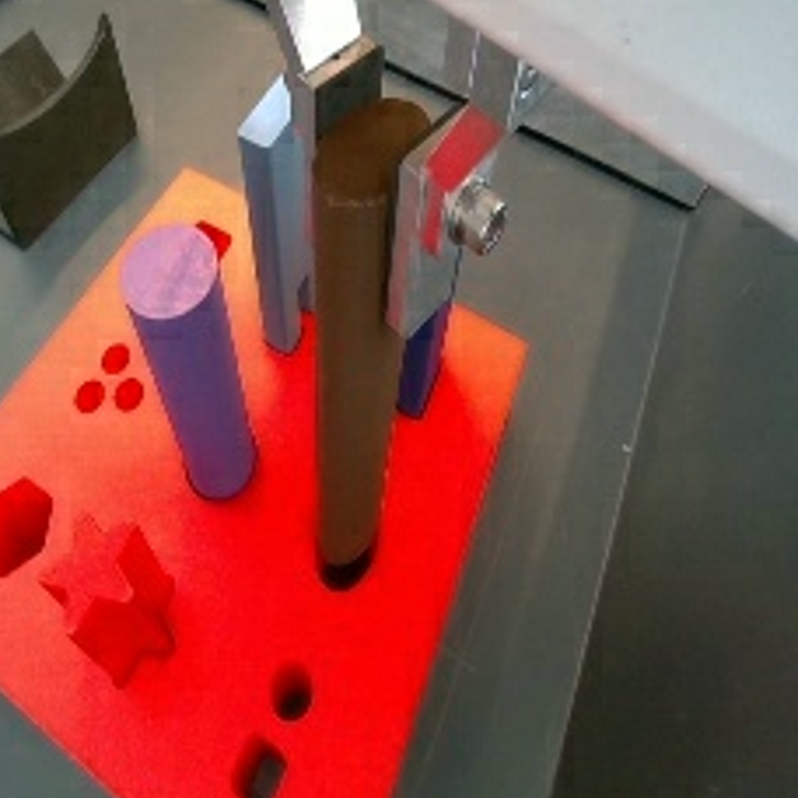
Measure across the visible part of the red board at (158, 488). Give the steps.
Real size ≈ 22.7 cm
Endpoints: (0, 407), (439, 632)
Size in pixels = √((439 − 0)² + (632 − 407)²) = 493 px
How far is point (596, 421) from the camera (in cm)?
33.0
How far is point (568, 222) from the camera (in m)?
0.405
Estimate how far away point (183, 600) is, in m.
0.235
